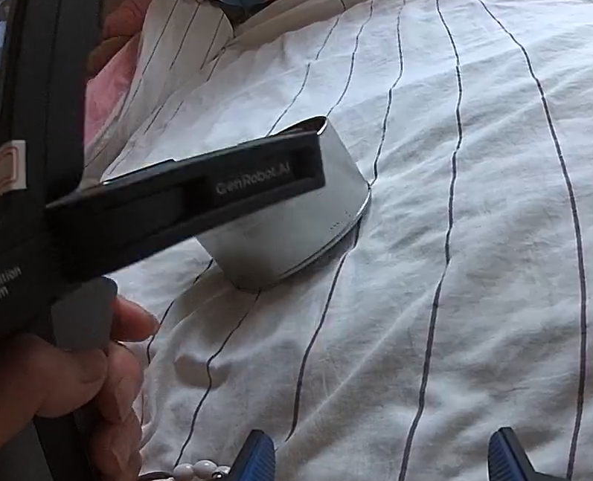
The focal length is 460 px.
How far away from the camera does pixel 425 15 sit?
0.516 m

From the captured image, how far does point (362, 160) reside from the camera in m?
0.292

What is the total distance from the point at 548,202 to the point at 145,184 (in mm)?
153

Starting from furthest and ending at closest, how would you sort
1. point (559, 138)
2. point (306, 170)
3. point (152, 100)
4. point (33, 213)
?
point (152, 100)
point (559, 138)
point (306, 170)
point (33, 213)

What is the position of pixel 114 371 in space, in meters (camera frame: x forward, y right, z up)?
(0.143, -0.063, -0.041)

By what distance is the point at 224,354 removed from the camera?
8.14 inches

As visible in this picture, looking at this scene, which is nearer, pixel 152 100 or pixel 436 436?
pixel 436 436

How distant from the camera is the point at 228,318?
233 millimetres

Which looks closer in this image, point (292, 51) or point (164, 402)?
point (164, 402)

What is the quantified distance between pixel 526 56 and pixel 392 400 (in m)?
0.283

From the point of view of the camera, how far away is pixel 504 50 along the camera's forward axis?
0.329 metres

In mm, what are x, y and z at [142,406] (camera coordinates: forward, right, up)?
(208, -79, -77)

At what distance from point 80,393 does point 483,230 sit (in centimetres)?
16.0

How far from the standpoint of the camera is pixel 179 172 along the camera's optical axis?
11.6 centimetres

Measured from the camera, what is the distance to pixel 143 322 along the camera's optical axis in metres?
0.171

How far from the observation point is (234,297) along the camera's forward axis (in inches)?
9.69

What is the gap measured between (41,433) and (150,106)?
2.191 ft

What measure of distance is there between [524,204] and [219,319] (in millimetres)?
158

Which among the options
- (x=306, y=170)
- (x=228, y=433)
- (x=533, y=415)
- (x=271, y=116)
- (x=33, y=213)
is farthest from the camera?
(x=271, y=116)

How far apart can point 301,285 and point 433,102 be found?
16.9cm

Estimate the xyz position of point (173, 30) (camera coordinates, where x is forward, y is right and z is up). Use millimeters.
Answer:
(754, -233, 385)

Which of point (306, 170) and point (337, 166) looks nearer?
point (306, 170)

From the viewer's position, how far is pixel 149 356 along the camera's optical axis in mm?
226
